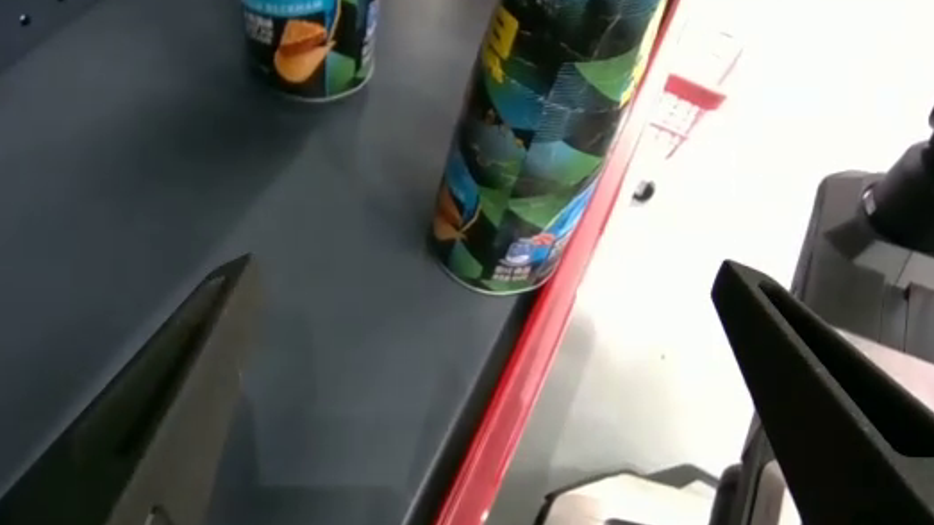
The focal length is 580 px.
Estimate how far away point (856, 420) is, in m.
0.083
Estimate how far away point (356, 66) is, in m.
0.302
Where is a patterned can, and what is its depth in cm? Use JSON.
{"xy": [565, 52], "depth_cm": 18.2}
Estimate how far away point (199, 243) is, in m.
0.257
